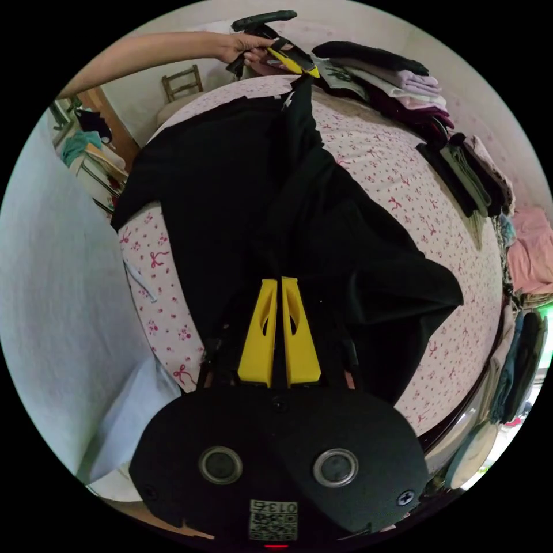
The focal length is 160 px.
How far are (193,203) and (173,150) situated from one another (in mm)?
154

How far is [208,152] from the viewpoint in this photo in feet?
0.66

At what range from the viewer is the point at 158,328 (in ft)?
0.53

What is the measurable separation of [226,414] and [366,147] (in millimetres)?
414

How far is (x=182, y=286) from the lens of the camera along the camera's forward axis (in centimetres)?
17.1

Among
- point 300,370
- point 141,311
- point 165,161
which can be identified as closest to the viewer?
point 300,370

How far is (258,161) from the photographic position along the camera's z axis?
20.4 centimetres

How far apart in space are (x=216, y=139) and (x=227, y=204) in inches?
6.12

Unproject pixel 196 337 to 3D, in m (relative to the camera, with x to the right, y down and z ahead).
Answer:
(-0.092, 0.065, 0.163)

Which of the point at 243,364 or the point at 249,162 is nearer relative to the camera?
the point at 243,364

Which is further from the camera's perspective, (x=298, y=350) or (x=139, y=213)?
(x=139, y=213)

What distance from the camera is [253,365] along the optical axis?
63mm

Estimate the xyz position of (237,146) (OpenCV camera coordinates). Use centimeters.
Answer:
(-6.7, -21.9, 20.6)

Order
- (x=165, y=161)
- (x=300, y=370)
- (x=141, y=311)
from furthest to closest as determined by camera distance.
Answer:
(x=165, y=161) > (x=141, y=311) > (x=300, y=370)

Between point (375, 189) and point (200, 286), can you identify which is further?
point (375, 189)

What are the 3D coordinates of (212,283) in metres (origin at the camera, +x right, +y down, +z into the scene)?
(-0.073, 0.004, 0.172)

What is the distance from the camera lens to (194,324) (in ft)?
0.54

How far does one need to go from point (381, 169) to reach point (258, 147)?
8.77 inches

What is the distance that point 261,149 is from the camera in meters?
0.21

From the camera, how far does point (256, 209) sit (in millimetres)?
191

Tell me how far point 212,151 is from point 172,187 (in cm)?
9.0

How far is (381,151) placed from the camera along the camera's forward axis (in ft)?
0.76

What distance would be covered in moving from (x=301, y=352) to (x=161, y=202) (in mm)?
266
